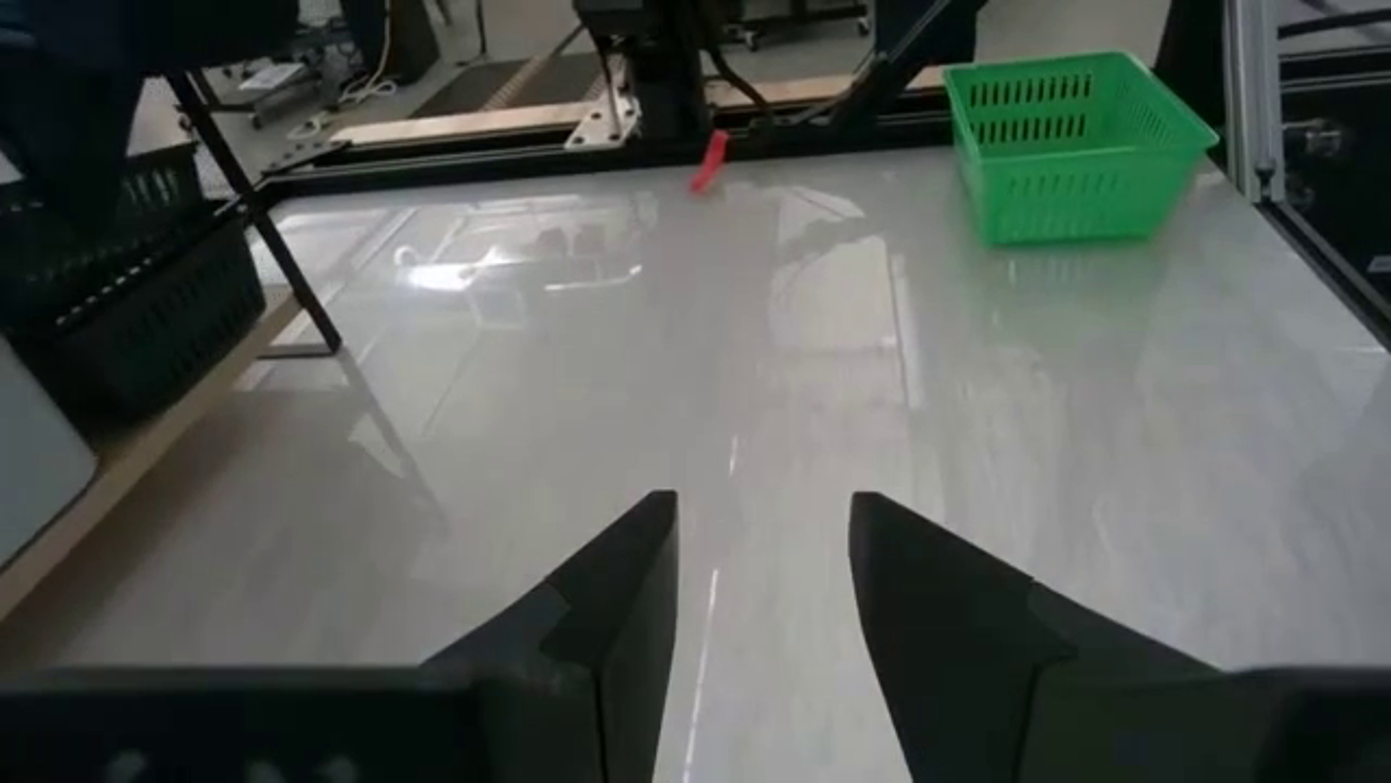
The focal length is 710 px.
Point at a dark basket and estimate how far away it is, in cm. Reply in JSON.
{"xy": [133, 346], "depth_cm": 30.4}
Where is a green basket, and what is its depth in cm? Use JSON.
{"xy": [1066, 194], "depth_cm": 36.0}
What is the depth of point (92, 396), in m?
0.30
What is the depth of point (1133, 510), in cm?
25.5
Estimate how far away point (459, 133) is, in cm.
64.7
